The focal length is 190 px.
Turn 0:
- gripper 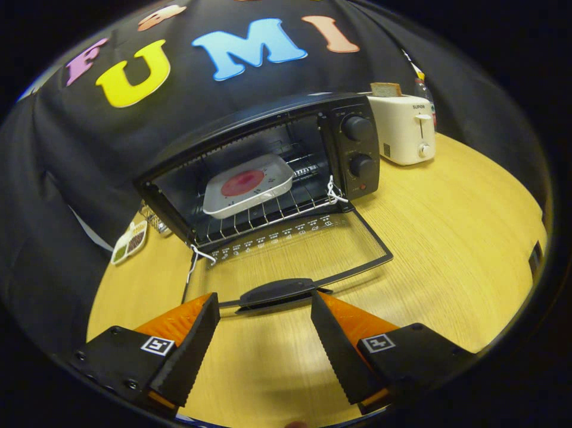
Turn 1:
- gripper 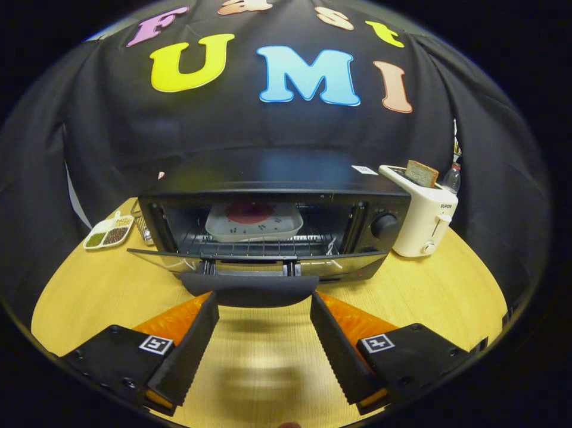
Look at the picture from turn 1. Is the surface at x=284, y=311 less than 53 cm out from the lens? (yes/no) Yes
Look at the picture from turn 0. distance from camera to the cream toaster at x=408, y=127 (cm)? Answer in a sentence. The estimated depth of the cream toaster at x=408, y=127 from the camera is 25.4 cm.
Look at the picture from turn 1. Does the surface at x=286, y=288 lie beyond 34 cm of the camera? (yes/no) No
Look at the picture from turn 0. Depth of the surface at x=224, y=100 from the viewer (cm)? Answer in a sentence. Relative to the camera, the surface at x=224, y=100 sits at a depth of 51.1 cm.
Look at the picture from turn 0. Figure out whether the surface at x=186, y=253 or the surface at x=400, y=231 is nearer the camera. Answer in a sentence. Between the surface at x=186, y=253 and the surface at x=400, y=231, the nearer to the camera turns out to be the surface at x=400, y=231.
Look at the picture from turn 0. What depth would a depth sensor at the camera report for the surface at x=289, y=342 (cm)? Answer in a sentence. The surface at x=289, y=342 is at a depth of 16.1 cm.
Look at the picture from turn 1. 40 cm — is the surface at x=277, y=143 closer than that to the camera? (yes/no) No
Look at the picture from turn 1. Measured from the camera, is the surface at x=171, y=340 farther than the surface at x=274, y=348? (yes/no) No
